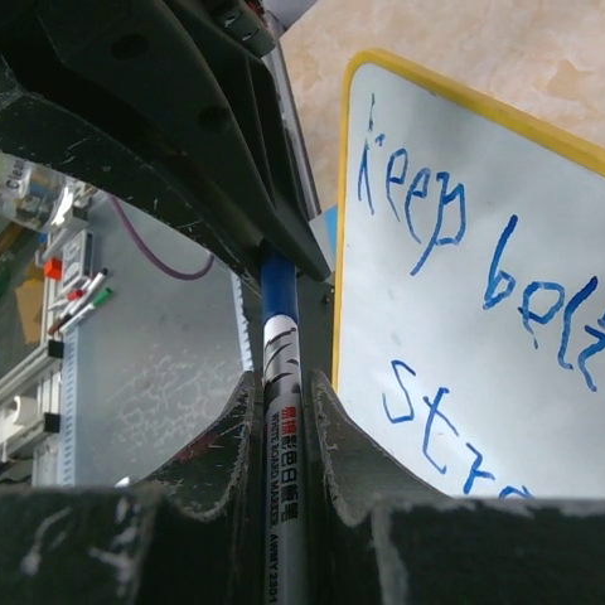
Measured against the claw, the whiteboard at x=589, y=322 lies right.
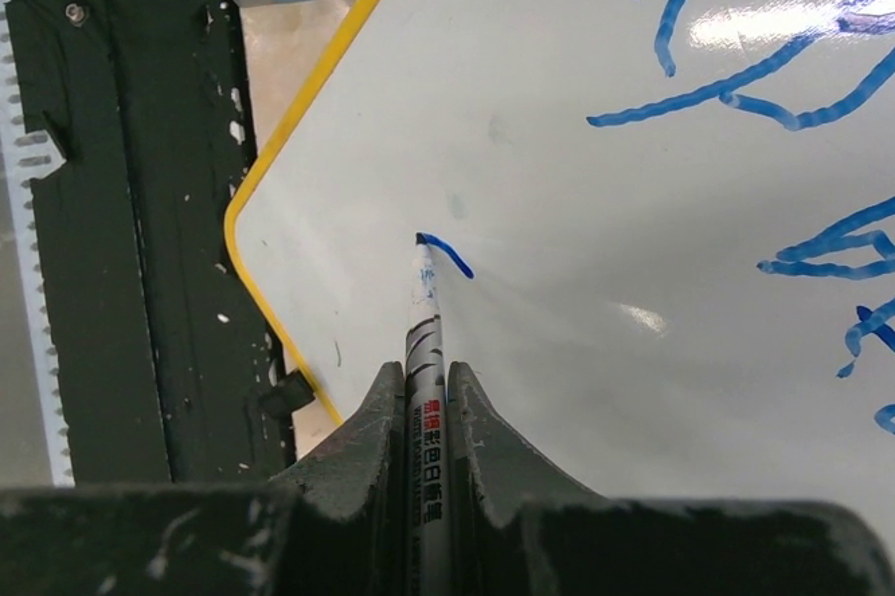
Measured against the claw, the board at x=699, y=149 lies right.
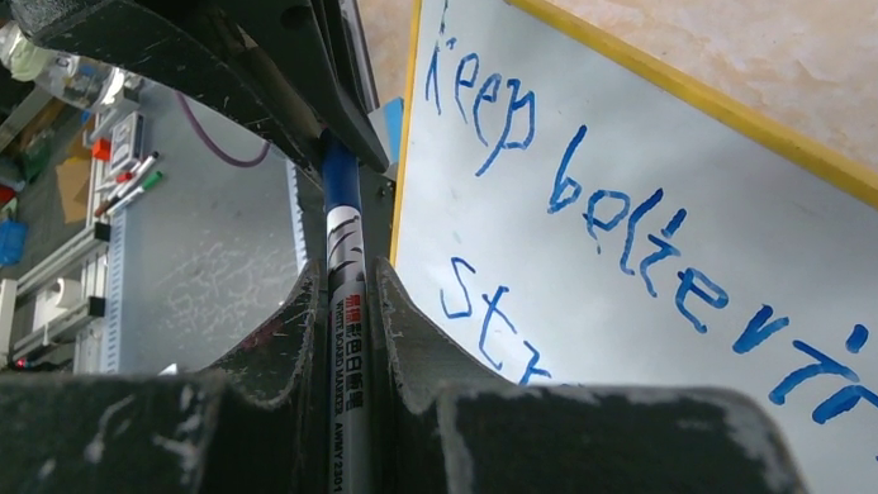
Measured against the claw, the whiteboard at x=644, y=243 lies right.
